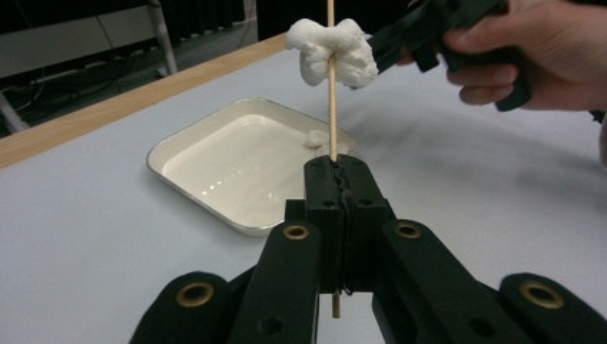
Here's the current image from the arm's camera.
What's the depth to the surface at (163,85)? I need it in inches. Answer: The camera is 18.2 in from the surface at (163,85).
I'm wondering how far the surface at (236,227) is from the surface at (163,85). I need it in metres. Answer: Looks like 0.335 m.
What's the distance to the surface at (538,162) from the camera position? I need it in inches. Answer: Estimated at 12.2 in.
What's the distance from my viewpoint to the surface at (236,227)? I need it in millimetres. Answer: It's about 222 mm away.
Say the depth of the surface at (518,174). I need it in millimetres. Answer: Its depth is about 297 mm.
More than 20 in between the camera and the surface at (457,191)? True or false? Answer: False.
